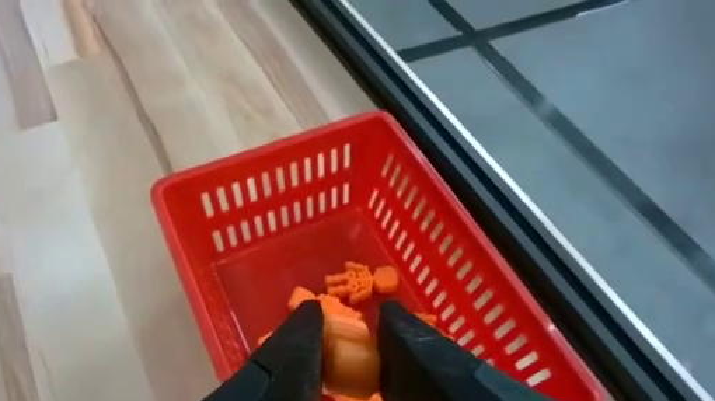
Question: Would the gripper still be short of the red basket seen at (332, 196) after advancing 20cm in the direction it points?
Answer: No

